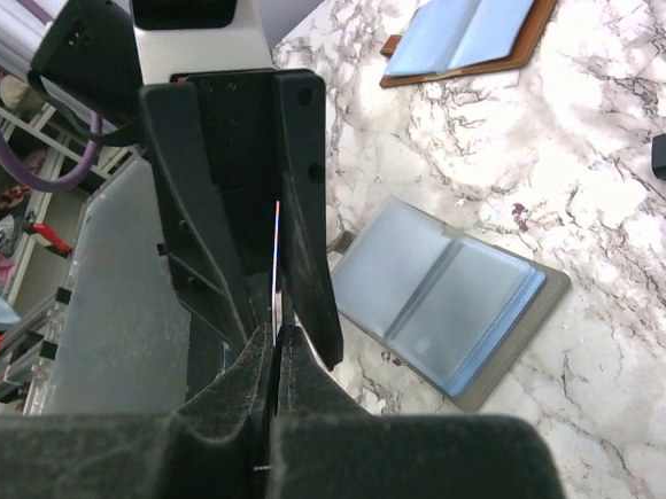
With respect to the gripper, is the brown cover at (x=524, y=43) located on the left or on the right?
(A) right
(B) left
A
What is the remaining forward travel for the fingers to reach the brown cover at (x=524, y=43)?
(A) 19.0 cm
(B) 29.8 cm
B
